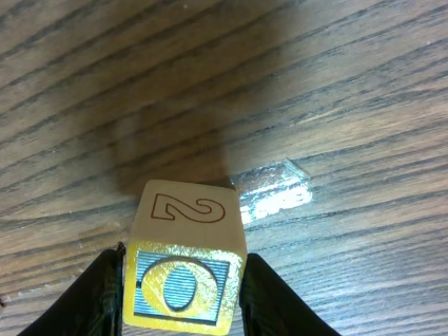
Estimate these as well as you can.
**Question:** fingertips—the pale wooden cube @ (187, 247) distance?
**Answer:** ~1.3 cm.

